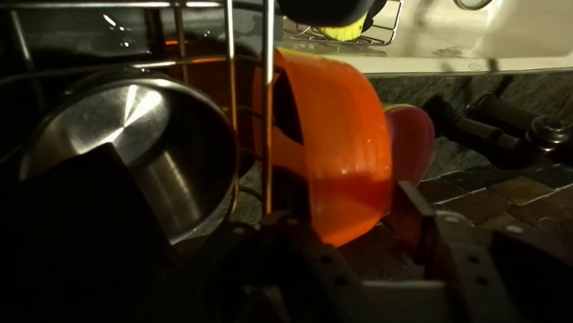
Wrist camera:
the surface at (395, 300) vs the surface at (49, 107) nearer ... the surface at (395, 300)
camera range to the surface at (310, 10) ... 6.2 inches
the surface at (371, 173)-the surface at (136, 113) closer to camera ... the surface at (371, 173)
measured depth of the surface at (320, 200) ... 5.8 inches
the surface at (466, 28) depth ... 28.3 inches
